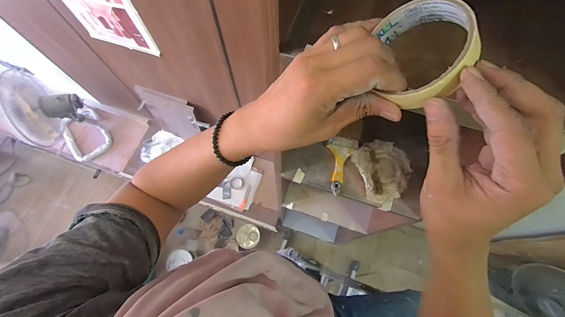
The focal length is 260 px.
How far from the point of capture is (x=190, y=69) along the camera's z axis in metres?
1.060

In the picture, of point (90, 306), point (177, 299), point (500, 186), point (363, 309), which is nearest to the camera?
point (500, 186)

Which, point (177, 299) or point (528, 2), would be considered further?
point (528, 2)

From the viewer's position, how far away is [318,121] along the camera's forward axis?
0.216 metres

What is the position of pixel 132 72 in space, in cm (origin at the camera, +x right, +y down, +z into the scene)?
(-72.3, -41.5, 125.9)

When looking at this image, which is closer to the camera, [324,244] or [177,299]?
[177,299]

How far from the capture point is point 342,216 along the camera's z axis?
124.3cm

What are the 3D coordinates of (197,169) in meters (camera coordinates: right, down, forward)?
(-0.102, 0.013, 0.312)

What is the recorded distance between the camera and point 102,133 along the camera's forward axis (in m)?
1.754

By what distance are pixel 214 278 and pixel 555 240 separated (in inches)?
76.84

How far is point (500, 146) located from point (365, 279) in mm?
1967

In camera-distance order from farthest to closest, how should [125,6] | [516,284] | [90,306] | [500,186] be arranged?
[516,284] > [125,6] > [90,306] > [500,186]

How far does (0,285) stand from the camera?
205mm

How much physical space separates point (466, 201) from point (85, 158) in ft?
6.645

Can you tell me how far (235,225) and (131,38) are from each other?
1.433m

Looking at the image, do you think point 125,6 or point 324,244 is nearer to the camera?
point 125,6

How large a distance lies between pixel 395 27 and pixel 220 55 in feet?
2.528

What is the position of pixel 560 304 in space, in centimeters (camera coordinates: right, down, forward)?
(151.7, 79.8, 142.4)

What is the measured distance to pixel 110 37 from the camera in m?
1.018

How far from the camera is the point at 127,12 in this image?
33.27 inches

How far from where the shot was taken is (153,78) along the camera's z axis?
1248 mm

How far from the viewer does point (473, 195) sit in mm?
189

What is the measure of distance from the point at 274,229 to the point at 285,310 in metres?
1.314
